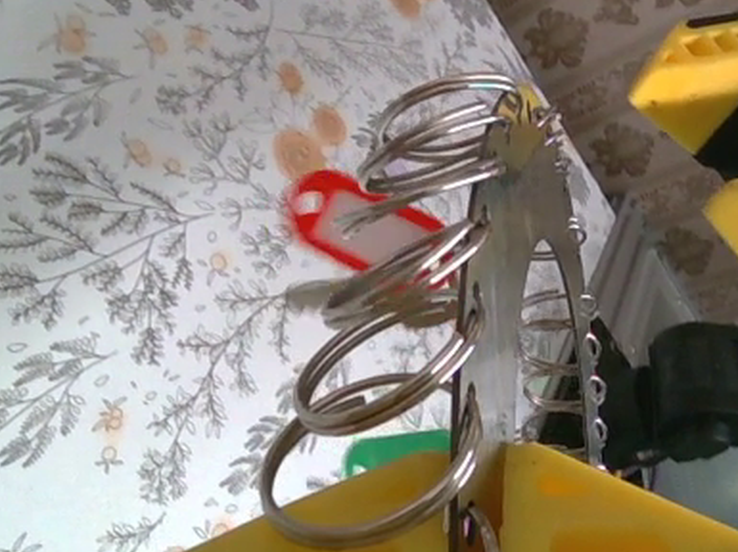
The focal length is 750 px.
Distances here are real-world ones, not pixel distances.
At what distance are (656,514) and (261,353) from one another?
1.118 feet

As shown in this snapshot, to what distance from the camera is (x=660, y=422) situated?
0.506 m

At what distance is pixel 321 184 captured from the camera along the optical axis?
468 millimetres

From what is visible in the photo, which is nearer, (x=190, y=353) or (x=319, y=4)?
(x=190, y=353)

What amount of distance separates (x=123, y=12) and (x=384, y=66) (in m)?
0.207

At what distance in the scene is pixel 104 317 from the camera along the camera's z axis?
13.74 inches

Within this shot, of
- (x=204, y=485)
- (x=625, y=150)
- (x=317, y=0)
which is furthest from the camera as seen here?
(x=625, y=150)

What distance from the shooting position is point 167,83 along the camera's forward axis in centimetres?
40.9

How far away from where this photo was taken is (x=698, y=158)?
29.4cm

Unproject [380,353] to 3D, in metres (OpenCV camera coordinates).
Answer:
(0.008, 0.046, 0.462)

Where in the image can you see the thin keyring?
[455, 357]

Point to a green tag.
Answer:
[393,455]

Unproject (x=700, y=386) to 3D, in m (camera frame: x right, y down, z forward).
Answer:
(0.223, 0.075, 0.488)

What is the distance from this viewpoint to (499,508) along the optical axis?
0.273 feet

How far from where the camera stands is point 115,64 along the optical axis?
1.276 feet

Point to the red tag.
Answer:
(353, 223)

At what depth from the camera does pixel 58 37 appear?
0.371 meters

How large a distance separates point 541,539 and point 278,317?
35.3 cm

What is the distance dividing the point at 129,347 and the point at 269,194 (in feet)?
0.411

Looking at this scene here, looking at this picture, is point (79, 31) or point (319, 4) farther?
point (319, 4)
